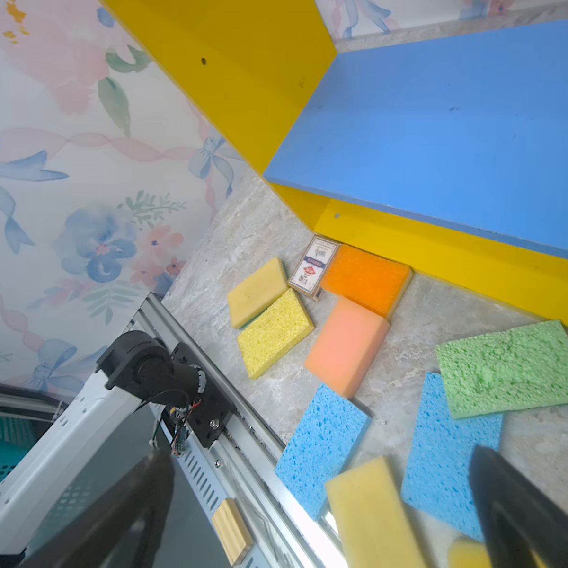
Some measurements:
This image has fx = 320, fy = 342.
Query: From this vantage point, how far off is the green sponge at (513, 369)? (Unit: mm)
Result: ~293 millimetres.
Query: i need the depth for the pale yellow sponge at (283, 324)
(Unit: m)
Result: ~0.473 metres.
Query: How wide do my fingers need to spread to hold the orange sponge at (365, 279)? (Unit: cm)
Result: ~6.5 centimetres.
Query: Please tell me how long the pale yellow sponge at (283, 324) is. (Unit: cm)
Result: ~11.9 centimetres.
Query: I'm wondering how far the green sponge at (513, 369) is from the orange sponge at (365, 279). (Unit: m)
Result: ~0.196 metres.
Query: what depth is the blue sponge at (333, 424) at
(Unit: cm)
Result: ~37.5 centimetres.
